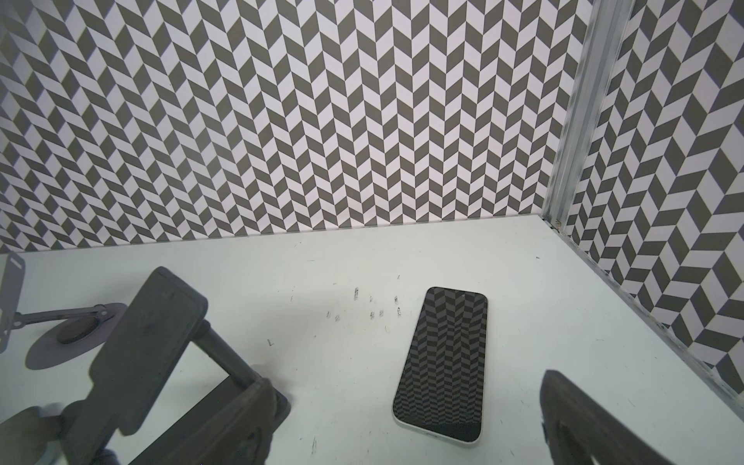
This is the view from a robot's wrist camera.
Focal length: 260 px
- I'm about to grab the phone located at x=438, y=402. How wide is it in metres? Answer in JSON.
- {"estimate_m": 0.071}
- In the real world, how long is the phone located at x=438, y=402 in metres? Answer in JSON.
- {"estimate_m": 0.153}
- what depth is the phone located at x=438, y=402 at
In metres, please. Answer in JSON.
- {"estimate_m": 0.217}
